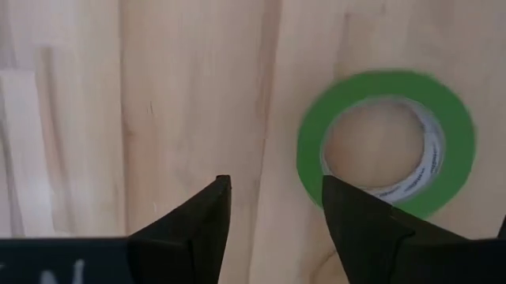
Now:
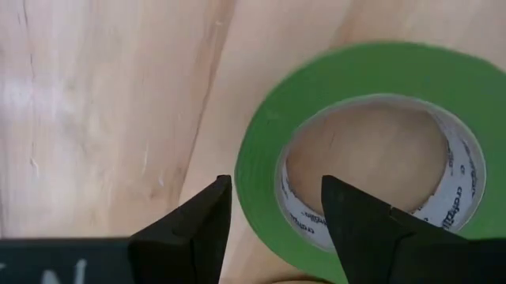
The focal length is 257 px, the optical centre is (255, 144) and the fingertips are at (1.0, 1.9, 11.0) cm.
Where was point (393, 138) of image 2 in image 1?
[387, 128]
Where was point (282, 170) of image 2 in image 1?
[324, 158]
